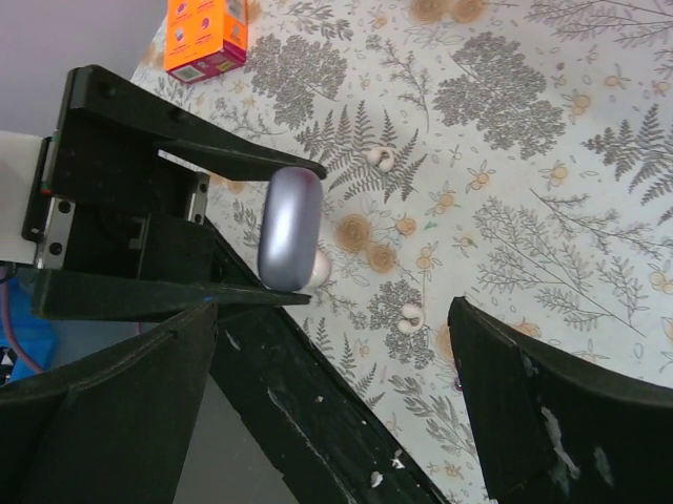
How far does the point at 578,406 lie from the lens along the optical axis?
69 mm

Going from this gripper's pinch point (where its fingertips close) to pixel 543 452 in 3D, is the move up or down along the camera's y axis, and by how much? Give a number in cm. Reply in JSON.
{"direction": "down", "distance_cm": 2.0}

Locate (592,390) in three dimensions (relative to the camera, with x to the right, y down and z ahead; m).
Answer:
(0.044, 0.023, 0.070)

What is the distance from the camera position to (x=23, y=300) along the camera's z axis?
70.3 centimetres

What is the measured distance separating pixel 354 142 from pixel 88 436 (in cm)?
39.5

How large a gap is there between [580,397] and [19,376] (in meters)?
0.765

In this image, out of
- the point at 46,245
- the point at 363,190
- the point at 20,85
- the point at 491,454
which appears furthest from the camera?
the point at 20,85

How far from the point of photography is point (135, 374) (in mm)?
88

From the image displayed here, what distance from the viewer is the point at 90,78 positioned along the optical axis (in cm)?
18.2

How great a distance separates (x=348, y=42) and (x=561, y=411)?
45.6cm

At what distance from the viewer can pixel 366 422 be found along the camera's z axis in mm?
401

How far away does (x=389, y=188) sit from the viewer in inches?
16.04

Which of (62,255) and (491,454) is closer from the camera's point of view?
(491,454)

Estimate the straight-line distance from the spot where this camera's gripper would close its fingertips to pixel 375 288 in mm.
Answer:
259

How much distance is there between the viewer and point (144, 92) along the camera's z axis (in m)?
0.197

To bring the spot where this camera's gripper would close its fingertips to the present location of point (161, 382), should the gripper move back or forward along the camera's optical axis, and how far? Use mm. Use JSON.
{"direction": "back", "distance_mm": 48}

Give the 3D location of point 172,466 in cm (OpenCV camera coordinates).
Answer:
(-4.3, 5.6, 10.8)

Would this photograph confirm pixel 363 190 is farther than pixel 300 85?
No

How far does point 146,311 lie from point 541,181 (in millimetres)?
312

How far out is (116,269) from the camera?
219 millimetres

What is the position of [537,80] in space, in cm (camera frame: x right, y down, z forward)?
(17.2, -15.1, 35.0)

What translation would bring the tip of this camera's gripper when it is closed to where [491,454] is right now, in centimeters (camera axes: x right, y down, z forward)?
(4.2, 3.3, -4.1)

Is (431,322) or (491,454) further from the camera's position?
(431,322)

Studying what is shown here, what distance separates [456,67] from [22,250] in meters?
0.369

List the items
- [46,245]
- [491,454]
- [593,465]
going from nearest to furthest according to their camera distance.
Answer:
[593,465] < [491,454] < [46,245]

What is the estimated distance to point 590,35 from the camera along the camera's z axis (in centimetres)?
33.4

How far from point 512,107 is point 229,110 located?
33.9 centimetres
